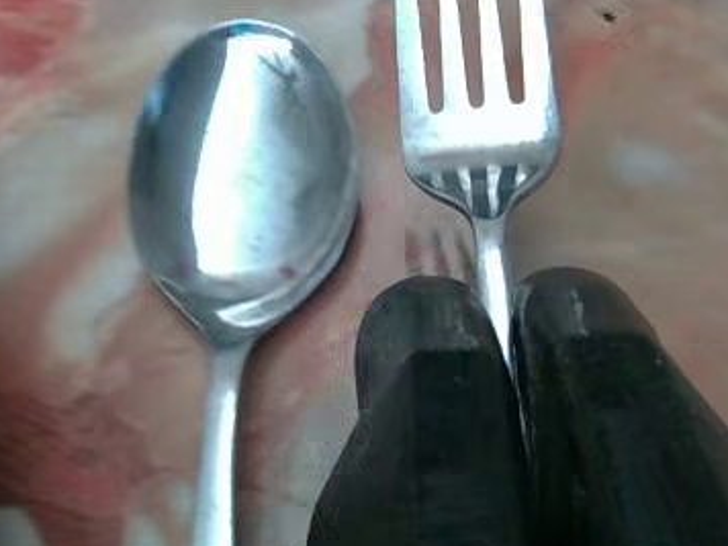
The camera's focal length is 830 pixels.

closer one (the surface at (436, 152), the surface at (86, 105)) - the surface at (436, 152)
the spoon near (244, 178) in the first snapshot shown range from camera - 137 mm
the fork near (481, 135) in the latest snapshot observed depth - 131 mm
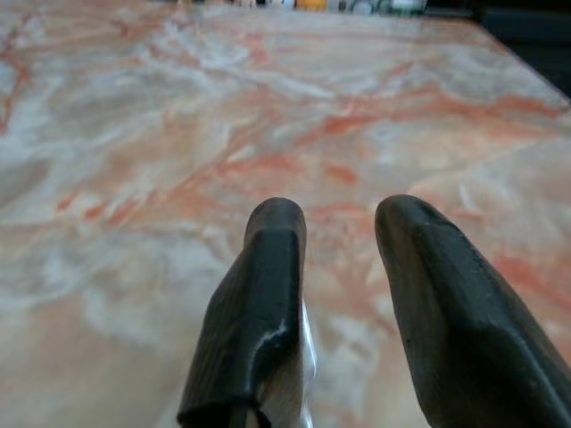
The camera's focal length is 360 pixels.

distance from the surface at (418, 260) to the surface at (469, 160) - 264 mm
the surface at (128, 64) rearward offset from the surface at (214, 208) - 183 mm
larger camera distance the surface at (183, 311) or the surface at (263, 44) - the surface at (263, 44)
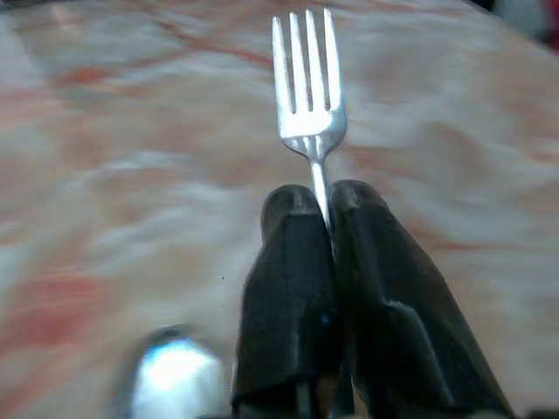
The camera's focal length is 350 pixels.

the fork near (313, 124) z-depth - 115 mm
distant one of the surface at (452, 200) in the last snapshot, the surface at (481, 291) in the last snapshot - the surface at (452, 200) in the last snapshot
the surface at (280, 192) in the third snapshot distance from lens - 98 mm
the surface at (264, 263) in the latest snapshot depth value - 70 mm
